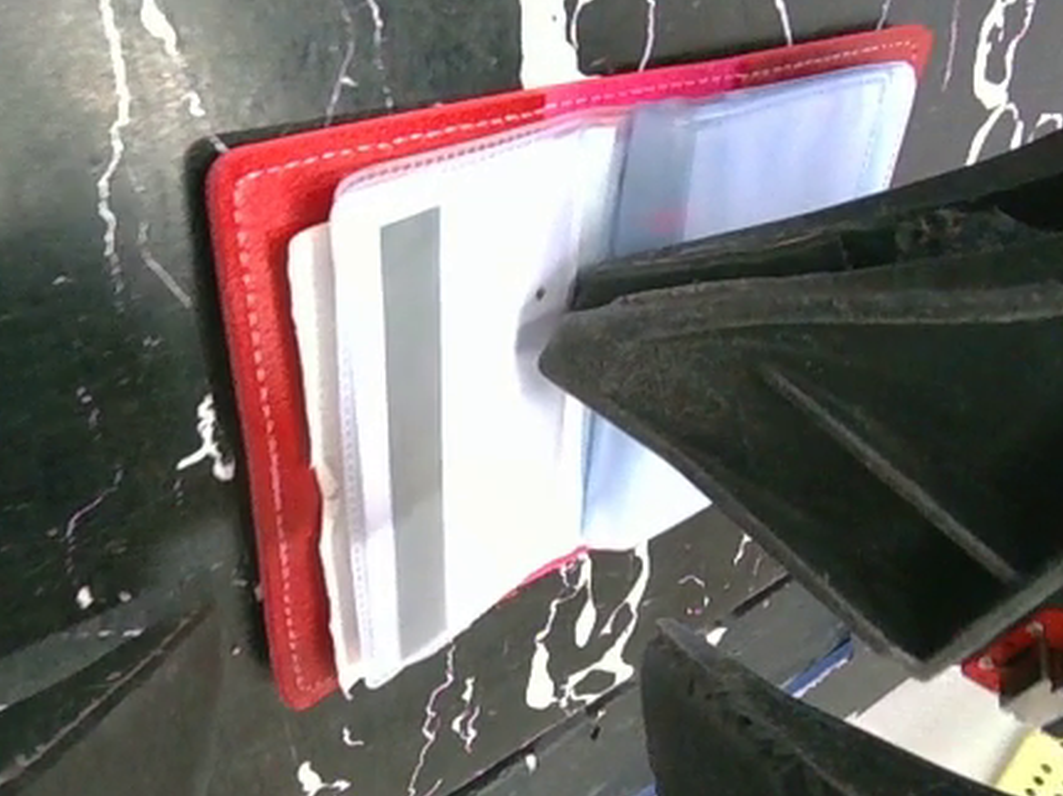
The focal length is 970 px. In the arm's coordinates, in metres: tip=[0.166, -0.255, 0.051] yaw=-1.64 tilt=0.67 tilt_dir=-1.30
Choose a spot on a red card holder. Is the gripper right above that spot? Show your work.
Red card holder: at (268, 191)
Spot straight below the gripper: (338, 542)
Offset right in the picture: about -0.003 m
Offset up in the picture: about 0.059 m
Picture right, in the arm's axes = (cos(yaw), sin(yaw)) = (cos(-1.64), sin(-1.64)) = (-0.069, -0.998)
Picture up, in the arm's axes = (-sin(yaw), cos(yaw)) = (0.998, -0.069)
Move = offset right * picture right + offset up * picture up = -0.003 * (-0.069, -0.998) + 0.059 * (0.998, -0.069) = (0.059, -0.001) m
New position = tip + move = (0.166, -0.255) + (0.059, -0.001) = (0.225, -0.256) m
Length of the move = sqrt(0.059^2 + (-0.001)^2) = 0.059 m
Lined up (within 0.02 m)? 0.059 >= 0.02, so no
